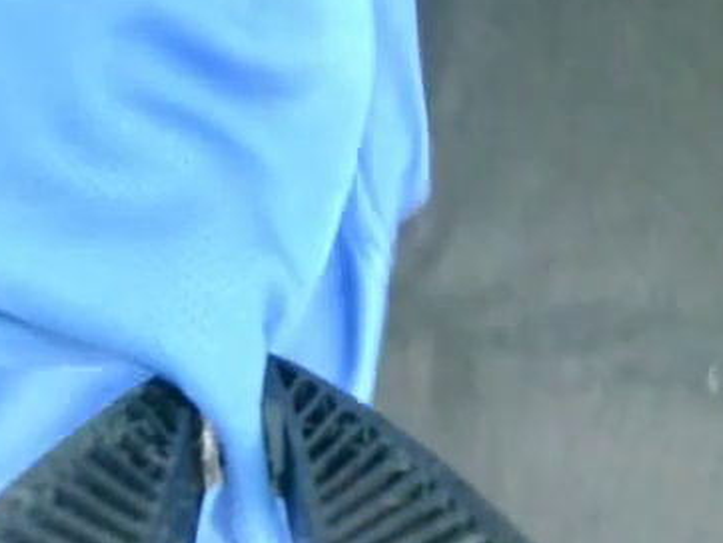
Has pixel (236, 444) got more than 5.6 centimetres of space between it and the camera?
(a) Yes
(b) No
a
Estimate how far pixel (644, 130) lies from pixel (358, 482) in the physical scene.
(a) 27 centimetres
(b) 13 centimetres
b
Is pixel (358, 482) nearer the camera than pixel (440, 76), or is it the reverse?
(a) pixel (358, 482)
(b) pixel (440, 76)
a
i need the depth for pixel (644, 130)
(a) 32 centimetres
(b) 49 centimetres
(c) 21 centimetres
c
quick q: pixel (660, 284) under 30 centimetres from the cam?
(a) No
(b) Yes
b
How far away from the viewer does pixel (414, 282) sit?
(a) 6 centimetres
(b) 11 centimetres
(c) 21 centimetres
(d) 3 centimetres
c
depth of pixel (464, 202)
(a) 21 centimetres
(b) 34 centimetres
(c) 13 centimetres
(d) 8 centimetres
a
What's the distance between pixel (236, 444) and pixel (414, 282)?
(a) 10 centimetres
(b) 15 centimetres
a
